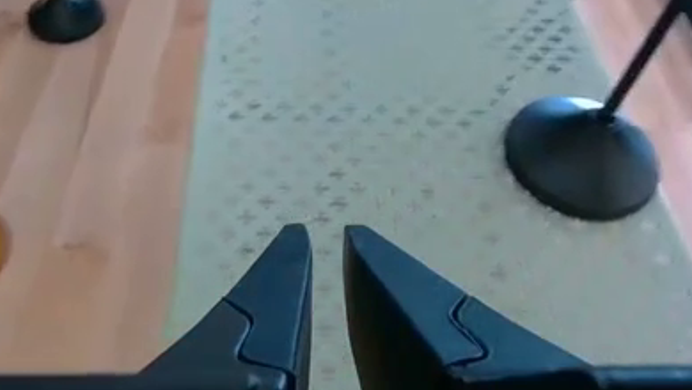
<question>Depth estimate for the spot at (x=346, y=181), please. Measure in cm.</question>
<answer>26.2 centimeters.</answer>
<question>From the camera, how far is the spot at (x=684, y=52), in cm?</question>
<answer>55.4 centimeters.</answer>
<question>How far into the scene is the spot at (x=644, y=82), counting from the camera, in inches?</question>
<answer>20.7 inches.</answer>
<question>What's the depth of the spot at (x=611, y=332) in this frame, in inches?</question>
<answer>9.3 inches.</answer>
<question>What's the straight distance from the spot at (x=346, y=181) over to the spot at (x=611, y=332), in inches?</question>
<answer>4.7 inches.</answer>
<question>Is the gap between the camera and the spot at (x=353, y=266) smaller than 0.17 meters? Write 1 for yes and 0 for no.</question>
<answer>1</answer>
